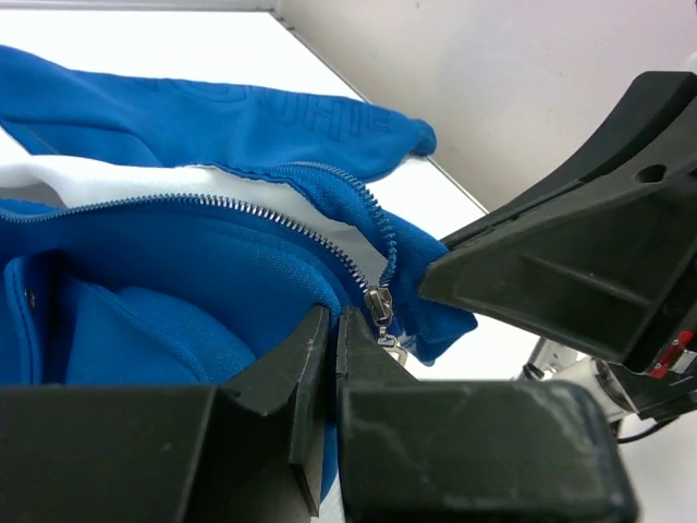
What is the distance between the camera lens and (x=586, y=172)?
0.156 m

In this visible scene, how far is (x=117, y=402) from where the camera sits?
3.3cm

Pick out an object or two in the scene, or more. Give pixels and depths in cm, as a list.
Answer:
- small metal zipper slider (379,306): 14.7 cm

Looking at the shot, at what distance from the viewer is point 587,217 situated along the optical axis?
0.134 meters

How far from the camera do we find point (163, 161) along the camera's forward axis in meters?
0.388

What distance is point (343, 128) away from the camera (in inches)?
23.10

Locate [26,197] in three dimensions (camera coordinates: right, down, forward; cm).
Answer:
(-12.0, -2.6, 15.6)

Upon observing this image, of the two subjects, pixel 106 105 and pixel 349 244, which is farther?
pixel 106 105

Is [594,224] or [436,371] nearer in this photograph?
[594,224]

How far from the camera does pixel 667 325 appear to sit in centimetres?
14.6

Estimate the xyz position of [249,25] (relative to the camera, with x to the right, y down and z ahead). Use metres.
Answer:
(-0.163, -0.389, 0.679)

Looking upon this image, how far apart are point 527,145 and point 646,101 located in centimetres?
49.4

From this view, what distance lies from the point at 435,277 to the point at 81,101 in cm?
38.0

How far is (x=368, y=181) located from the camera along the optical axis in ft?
1.842

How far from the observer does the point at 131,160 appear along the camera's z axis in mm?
364

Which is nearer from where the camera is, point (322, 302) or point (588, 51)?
point (322, 302)

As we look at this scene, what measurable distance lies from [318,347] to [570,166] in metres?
0.128

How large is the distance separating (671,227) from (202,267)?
0.159m
